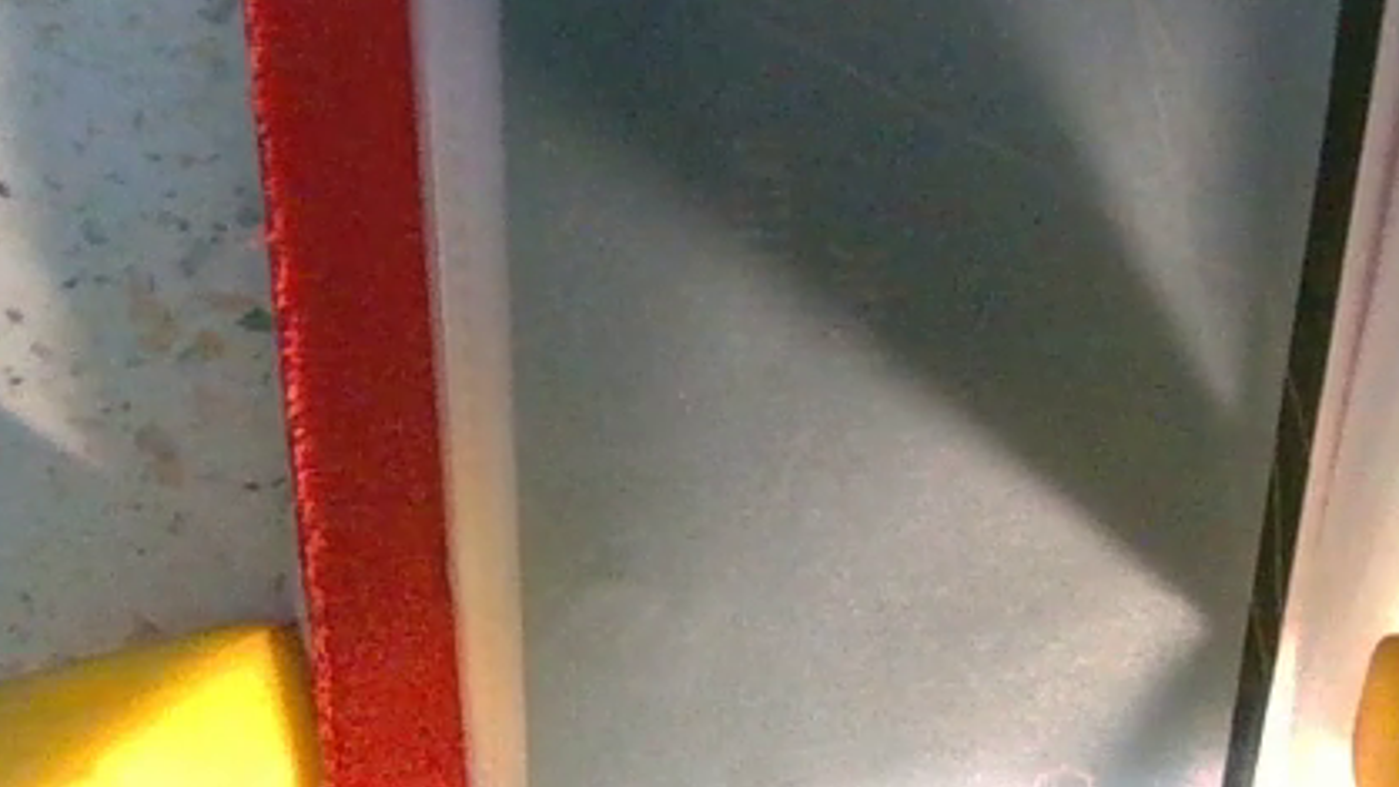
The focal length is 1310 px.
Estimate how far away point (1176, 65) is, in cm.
8.0
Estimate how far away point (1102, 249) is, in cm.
8.2
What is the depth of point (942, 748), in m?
0.091
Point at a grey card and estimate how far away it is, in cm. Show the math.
Pixel: (908, 216)
Endpoints: (517, 468), (1266, 468)
Span in pixels = 1266 − 517 = 749 px
Real span ≈ 5.0 cm
Distance = focal length × real span / span in pixels = 1310 × 5.0 / 749 = 8.7 cm
